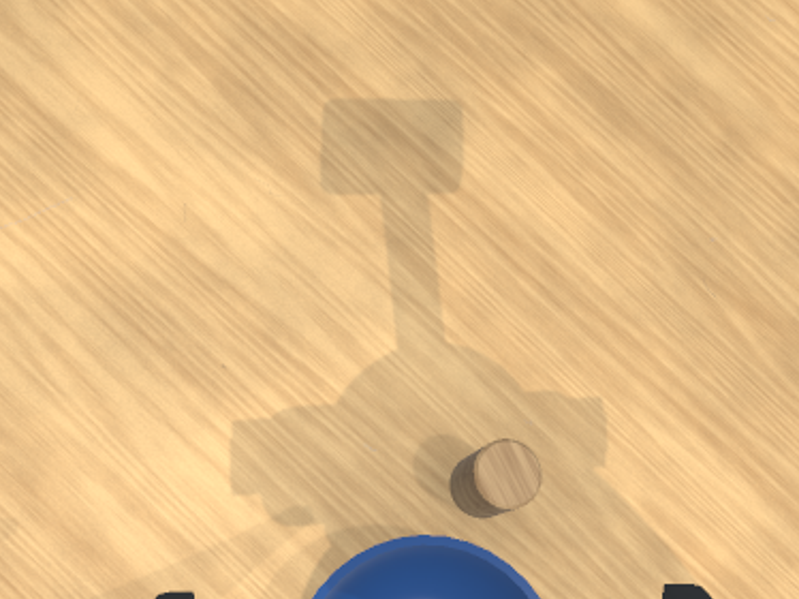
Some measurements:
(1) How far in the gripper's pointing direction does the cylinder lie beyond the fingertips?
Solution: around 4.0 inches
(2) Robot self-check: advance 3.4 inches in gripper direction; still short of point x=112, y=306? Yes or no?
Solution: yes
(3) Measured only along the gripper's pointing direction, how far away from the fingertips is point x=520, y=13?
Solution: around 9.1 inches
